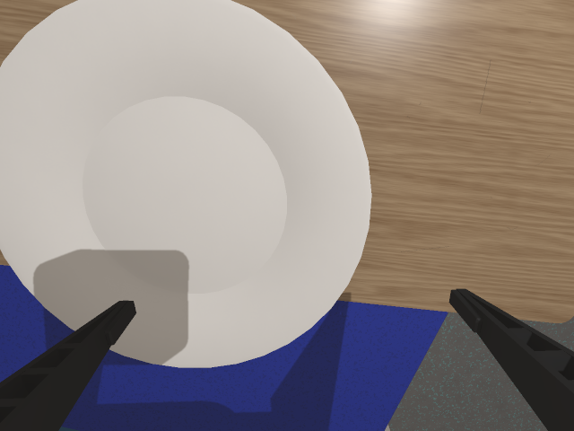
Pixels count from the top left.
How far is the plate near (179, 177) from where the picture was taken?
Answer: 15.7 cm.
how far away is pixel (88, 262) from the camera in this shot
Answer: 16.7 cm.
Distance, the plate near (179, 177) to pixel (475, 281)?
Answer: 17.3 cm.
